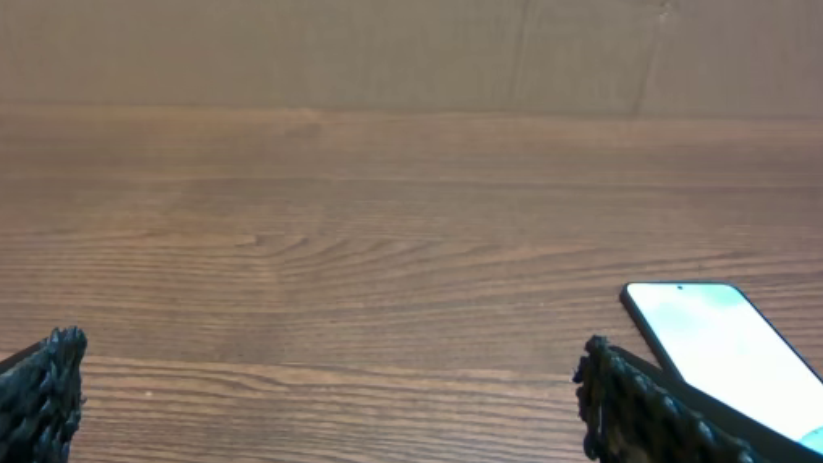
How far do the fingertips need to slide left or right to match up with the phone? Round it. right: 22cm
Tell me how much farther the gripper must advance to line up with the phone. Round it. 15cm
